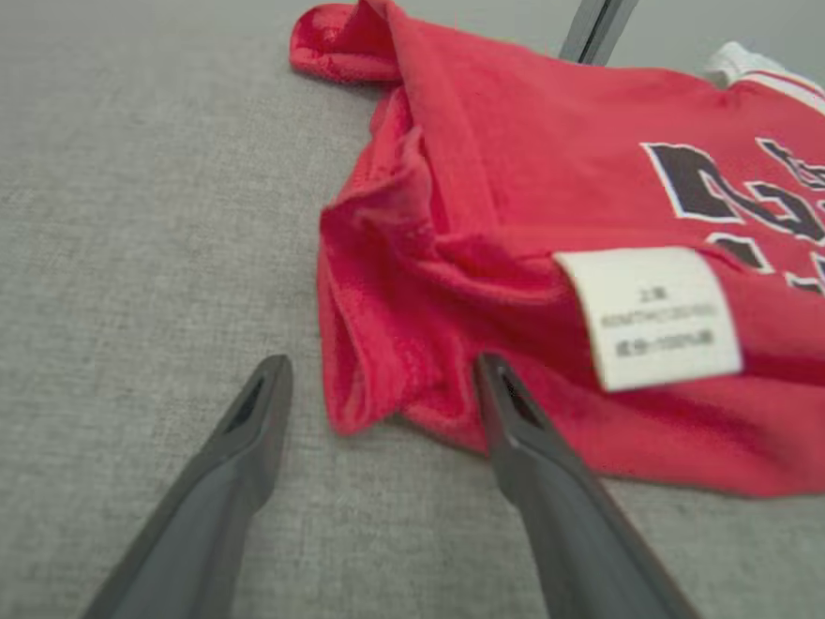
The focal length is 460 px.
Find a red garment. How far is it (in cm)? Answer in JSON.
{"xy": [530, 160], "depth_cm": 15.4}
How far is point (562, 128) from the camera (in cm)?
17.6
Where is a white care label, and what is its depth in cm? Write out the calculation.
Position in the image: (654, 306)
Edges: (587, 322), (726, 300)
Size in the image = sqrt((726 - 587)^2 + (322 - 300)^2) = 141 px
Actual size: about 2.6 cm
Distance = focal length * actual size / size in the image = 460 * 2.6 / 141 = 8.5 cm
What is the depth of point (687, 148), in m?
0.189
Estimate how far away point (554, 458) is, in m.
0.076
